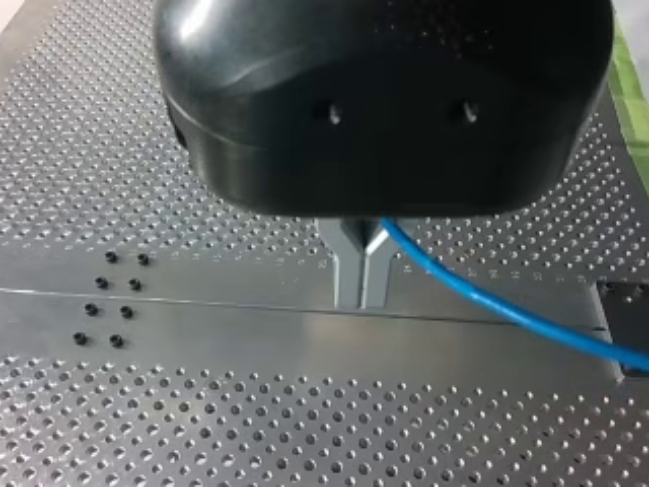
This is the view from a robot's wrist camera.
[INFO] depth reading for point (572,374): 506 millimeters.
[INFO] distance camera to point (518,240): 605 millimeters.
[INFO] point (147,155)/point (3,429) closer to camera: Point (3,429).
[INFO] point (394,305) depth value: 547 millimeters.
[INFO] dist point (453,358) to point (394,305): 70 millimeters.
[INFO] measured depth of point (453,358): 512 millimeters.
